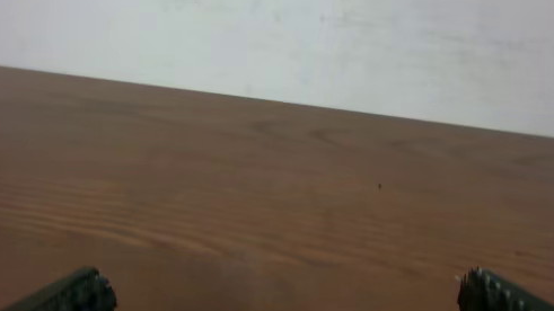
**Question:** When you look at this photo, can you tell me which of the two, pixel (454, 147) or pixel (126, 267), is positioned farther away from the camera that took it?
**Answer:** pixel (454, 147)

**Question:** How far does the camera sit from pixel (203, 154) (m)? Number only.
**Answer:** 0.443

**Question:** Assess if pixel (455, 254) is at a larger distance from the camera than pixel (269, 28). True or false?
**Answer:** False

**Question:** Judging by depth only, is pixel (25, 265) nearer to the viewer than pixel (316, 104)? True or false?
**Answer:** True

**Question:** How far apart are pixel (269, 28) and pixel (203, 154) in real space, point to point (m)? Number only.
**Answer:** 0.231

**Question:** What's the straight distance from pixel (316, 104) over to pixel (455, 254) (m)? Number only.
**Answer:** 0.339

